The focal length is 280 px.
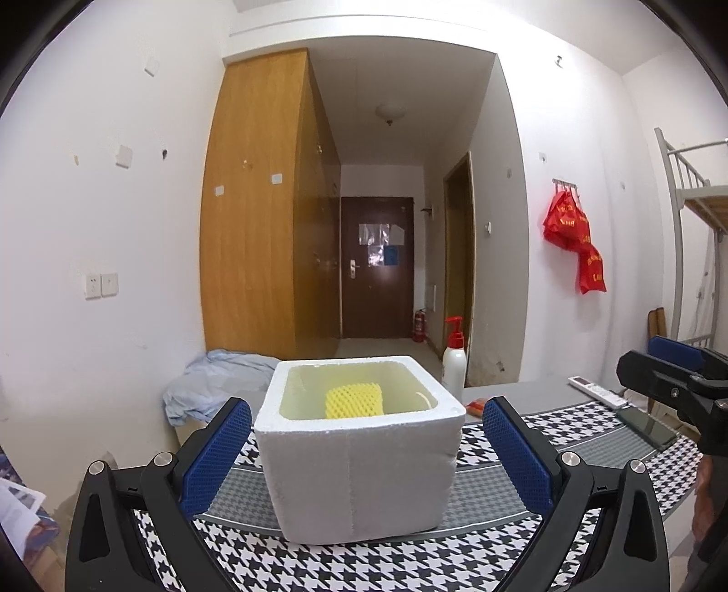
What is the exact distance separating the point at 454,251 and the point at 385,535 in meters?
2.870

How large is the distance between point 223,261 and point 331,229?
1753 millimetres

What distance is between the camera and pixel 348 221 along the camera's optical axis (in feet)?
12.640

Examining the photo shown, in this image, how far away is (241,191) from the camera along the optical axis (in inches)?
53.65

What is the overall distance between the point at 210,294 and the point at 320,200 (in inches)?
49.12

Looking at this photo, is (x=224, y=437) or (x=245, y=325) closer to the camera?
(x=224, y=437)

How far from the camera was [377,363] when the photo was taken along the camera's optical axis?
36.3cm

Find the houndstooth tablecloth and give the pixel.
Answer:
[410, 565]

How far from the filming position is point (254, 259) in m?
1.433

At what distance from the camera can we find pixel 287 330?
150.3 centimetres

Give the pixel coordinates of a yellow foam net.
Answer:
[355,400]

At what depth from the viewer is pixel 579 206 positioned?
4.106 feet

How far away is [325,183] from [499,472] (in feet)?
8.670

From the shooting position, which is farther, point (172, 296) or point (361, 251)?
point (361, 251)

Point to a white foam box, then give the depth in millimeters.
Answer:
(360, 460), 208 millimeters

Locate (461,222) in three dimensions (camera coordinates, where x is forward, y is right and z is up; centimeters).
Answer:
(271.0, 100.1, 99.0)

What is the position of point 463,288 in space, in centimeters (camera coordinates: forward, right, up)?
(284.1, 103.5, 30.0)

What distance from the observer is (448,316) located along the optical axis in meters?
2.937

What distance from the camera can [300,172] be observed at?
1.466m

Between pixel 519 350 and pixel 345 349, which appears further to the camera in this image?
pixel 345 349

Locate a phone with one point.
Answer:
(646, 426)
